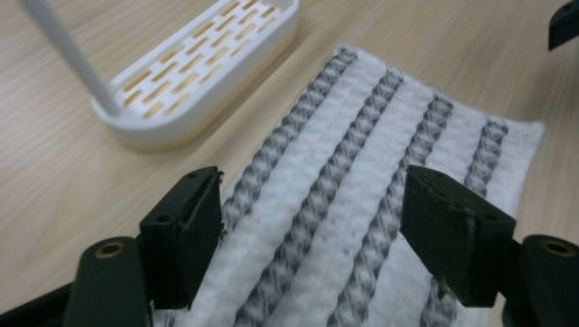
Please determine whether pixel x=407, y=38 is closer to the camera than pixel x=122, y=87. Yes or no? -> no
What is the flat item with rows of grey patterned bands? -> A striped cloth
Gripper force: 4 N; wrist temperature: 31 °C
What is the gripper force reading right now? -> The gripper force reads 4 N.
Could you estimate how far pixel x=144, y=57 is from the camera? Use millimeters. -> 195mm
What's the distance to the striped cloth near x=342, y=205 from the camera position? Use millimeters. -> 162mm
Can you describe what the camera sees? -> A white and grey striped cloth lies on a light wooden table between two black gripper fingers. Behind it to the left is a white plastic item with rows of slots and a handle-like bar. Part of a dark object shows at the top right edge.
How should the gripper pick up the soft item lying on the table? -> Pinch a raised edge or fold of the cloth between the fingers and lift it slowly.
